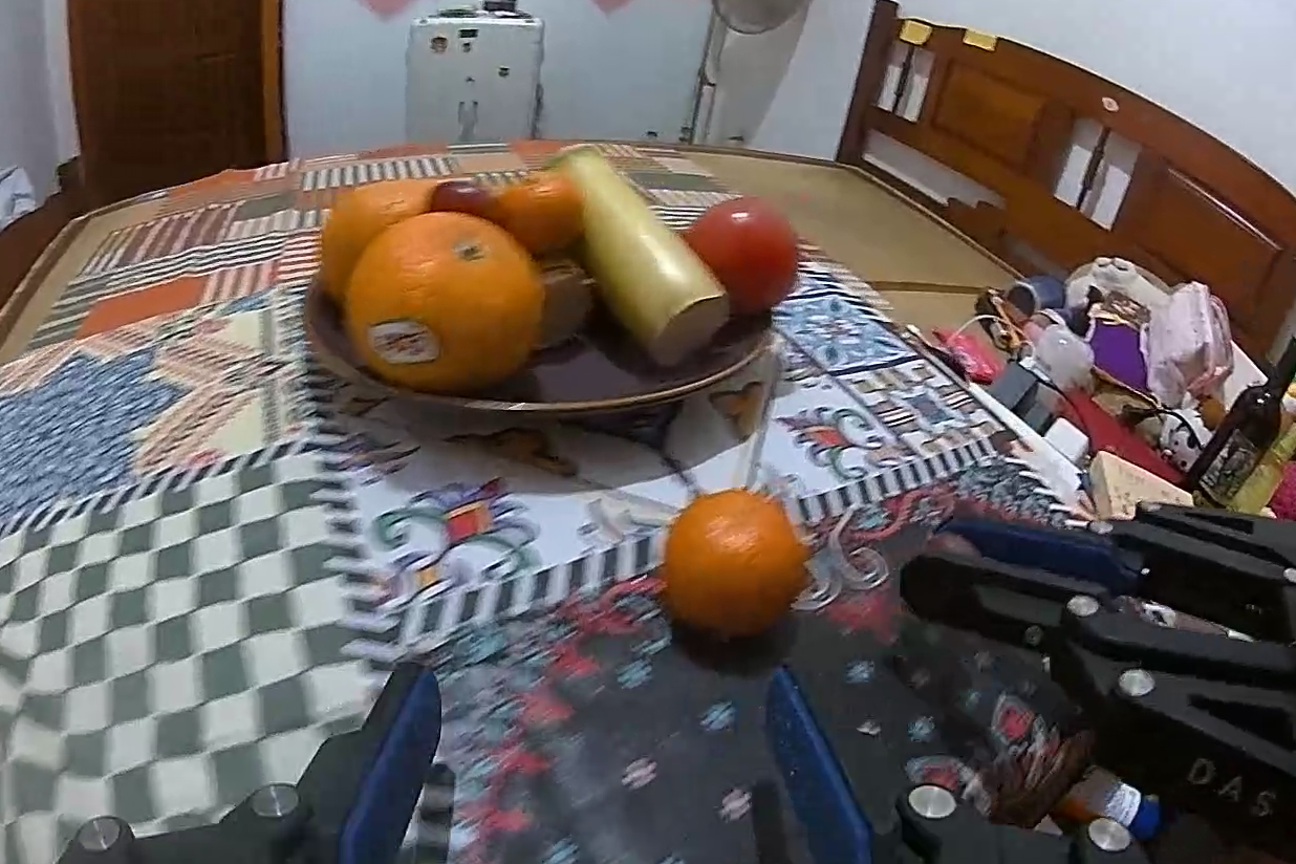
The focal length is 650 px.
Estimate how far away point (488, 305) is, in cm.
17.7
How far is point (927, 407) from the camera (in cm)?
26.7
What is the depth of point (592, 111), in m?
1.918
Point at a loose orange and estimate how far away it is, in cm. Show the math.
Position in the image: (734, 563)
Edges: (709, 636), (761, 493)
Apparent span = sqrt((761 - 709)**2 + (636 - 493)**2) = 152 px
Physical span ~ 3.7 cm
Depth = focal length * physical span / apparent span = 650 * 3.7 / 152 = 15.8 cm
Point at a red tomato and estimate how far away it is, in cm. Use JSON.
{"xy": [744, 245], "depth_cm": 22.8}
